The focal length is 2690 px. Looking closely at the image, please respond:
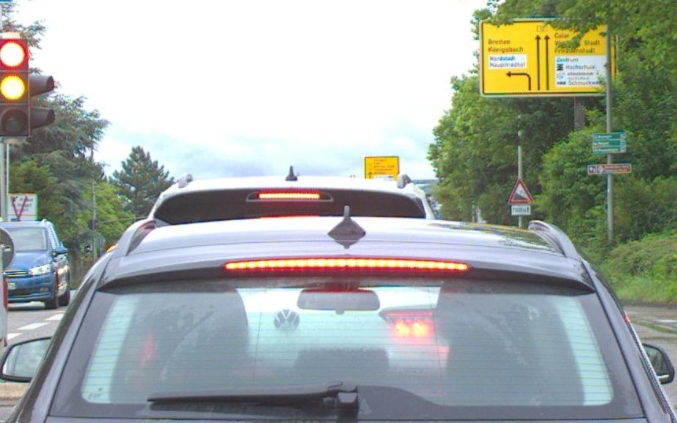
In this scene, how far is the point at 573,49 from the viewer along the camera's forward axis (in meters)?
70.3

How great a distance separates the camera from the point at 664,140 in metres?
64.5

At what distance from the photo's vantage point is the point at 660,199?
60657 mm

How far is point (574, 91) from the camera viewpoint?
7031cm

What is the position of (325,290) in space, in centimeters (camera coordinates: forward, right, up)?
(589, -3, -17)

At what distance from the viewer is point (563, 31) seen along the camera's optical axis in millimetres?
70289

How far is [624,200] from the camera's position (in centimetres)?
6591

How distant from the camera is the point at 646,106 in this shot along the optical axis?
65.1 meters

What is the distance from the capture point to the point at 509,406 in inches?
218

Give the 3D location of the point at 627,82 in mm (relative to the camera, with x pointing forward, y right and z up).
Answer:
(70308, 7561, 3364)

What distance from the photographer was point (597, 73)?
2767 inches
